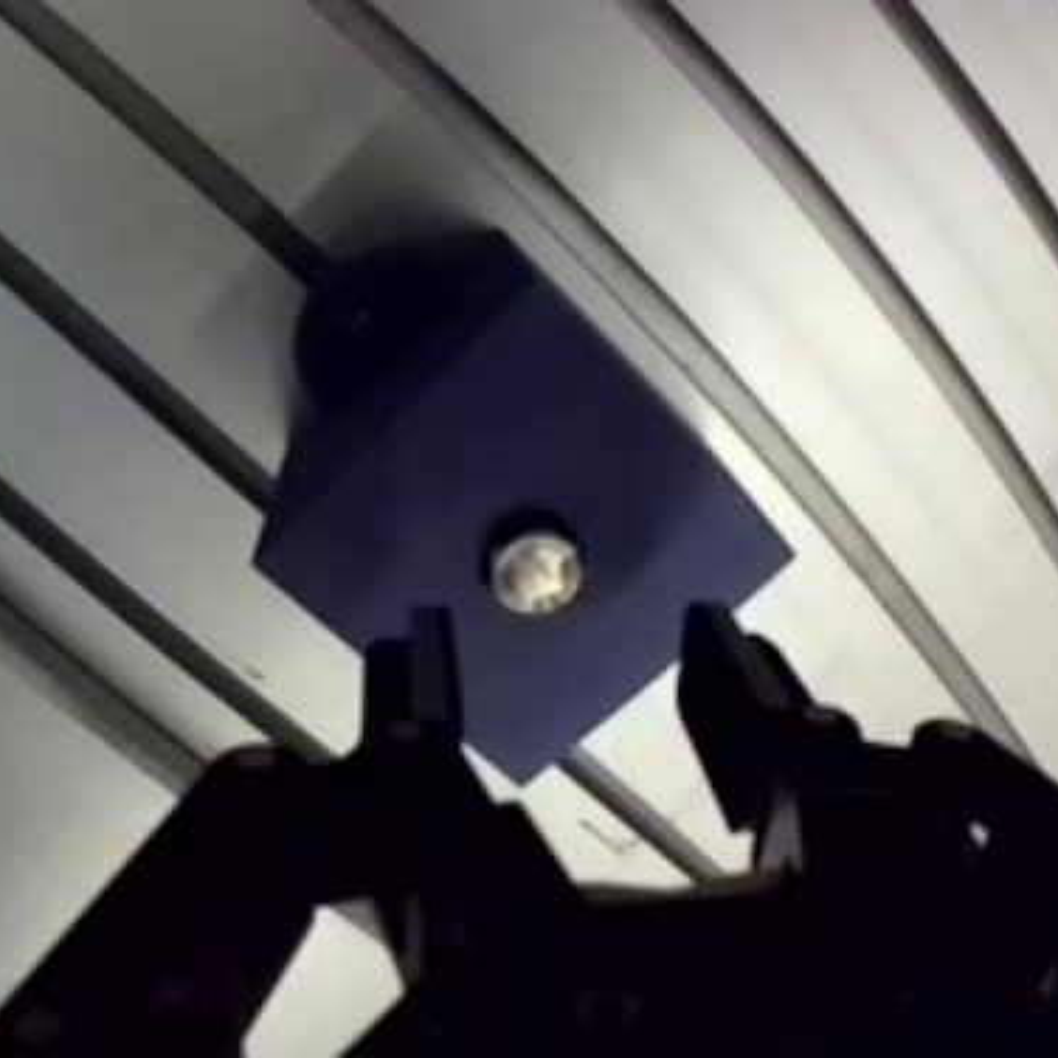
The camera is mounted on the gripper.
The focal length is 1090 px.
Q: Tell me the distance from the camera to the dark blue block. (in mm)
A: From the lens, the dark blue block is about 190 millimeters away.
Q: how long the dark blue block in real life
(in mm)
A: Judging from the image, the dark blue block is about 111 millimeters long.
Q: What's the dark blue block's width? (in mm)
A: In reality, the dark blue block is 74 millimeters wide.
